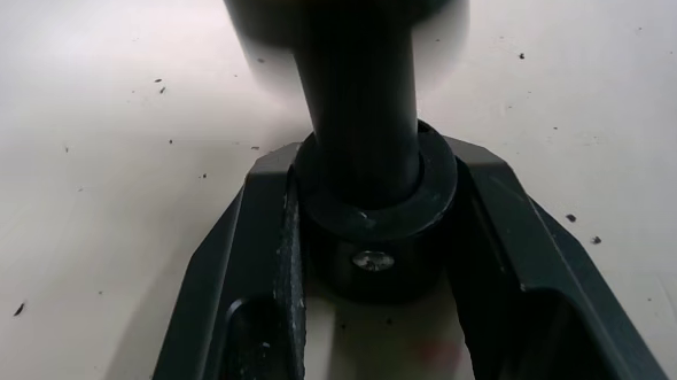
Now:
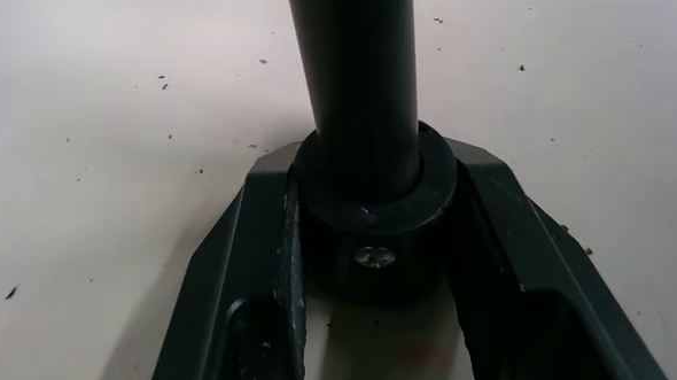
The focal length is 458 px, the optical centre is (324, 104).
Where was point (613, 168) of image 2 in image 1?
[617, 155]
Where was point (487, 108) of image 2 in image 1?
[487, 99]
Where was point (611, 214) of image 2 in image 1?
[616, 202]
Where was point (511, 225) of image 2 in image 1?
on the gripper
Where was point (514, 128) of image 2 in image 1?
[516, 118]
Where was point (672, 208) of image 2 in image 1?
out of view
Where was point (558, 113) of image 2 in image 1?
[559, 101]
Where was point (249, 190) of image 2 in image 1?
on the gripper
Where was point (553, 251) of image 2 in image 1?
on the gripper
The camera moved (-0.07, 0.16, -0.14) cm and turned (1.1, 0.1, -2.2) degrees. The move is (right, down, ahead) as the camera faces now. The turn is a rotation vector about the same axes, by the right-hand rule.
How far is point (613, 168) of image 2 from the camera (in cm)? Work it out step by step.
Same point in image 1: (617, 155)
Lens distortion: small
Without the rotation = (617, 155) rotated by (-1.1, -0.1, 2.2) degrees = (614, 175)
Disparity in y = 175 − 168 = 7 px, too small to triangulate
Depth by eye ≈ 10.5 cm
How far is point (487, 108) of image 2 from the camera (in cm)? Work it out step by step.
Same point in image 1: (487, 99)
Lens distortion: small
Without the rotation = (487, 99) rotated by (-1.1, -0.1, 2.2) degrees = (486, 114)
Disparity in y = 114 − 108 = 6 px, too small to triangulate
Depth by eye ≈ 11.9 cm
